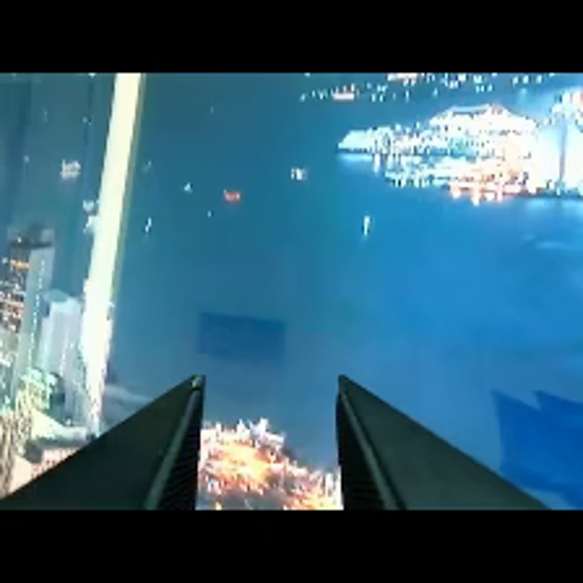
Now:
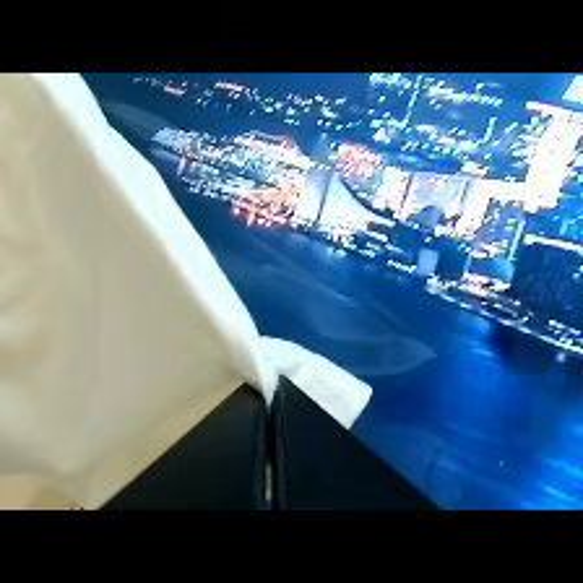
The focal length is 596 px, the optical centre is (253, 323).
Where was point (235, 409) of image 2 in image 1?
on the gripper
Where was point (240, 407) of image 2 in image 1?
on the gripper
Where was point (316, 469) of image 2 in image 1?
on the gripper
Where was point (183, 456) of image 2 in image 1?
on the gripper
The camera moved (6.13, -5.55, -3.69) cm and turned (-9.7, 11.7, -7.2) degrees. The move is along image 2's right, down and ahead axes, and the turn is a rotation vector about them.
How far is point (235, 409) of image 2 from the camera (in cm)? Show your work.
Same point in image 1: it moves with the camera, so can't triangulate
Depth by eye ≈ 13.5 cm
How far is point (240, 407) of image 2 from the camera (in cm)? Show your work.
Same point in image 1: it moves with the camera, so can't triangulate
Depth by eye ≈ 13.7 cm
